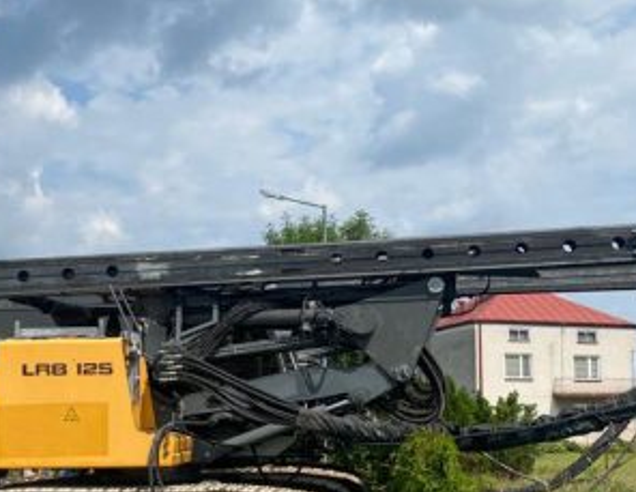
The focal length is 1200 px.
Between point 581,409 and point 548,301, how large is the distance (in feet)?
189

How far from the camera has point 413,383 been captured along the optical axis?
479 inches

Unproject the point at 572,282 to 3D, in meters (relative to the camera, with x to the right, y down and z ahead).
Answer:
(2.41, 0.35, 11.29)

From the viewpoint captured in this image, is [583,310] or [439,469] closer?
[439,469]

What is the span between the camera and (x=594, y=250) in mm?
11110

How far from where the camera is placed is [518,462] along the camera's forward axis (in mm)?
21369

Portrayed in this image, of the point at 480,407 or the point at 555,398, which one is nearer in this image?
the point at 480,407

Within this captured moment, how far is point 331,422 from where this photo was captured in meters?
11.5

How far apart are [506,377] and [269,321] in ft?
171

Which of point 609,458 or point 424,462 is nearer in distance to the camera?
point 424,462

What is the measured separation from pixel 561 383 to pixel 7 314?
54.4m

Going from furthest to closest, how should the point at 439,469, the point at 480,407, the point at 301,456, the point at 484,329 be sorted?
the point at 484,329 → the point at 480,407 → the point at 301,456 → the point at 439,469

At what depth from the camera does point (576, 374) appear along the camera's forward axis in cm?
6550

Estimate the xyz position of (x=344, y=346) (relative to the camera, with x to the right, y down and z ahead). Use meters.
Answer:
(0.27, 1.02, 11.99)

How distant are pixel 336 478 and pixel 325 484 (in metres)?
0.51

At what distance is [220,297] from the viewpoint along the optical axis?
12219 millimetres

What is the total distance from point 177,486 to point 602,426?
4.19m

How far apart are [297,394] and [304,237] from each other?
35997 millimetres

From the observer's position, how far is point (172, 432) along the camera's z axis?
11881 mm

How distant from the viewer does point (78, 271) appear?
12.3 m

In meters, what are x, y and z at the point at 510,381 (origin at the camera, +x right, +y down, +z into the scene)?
(10.18, 7.16, 62.83)

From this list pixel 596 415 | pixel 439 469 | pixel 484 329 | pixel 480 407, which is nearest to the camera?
pixel 439 469

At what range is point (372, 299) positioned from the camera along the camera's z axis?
39.0 feet
